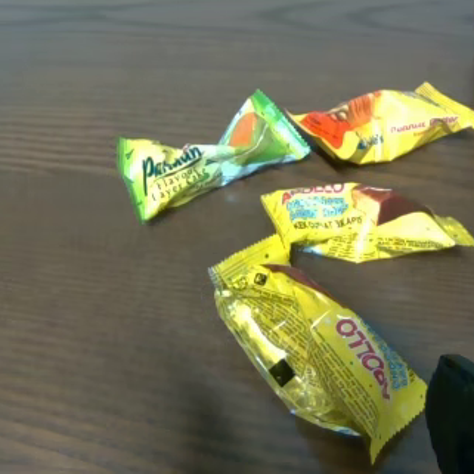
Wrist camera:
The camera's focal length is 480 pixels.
between the Apollo packet near 383,124 and the green packet near 169,173, the one closer to the fingertips is the green packet.
Compared with the green packet near 169,173, the yellow packet near 343,380 is, in distance from the camera, closer.
If the robot picked up the yellow packet near 343,380, it would carry it to the green packet near 169,173 by moving it to the left in the frame.
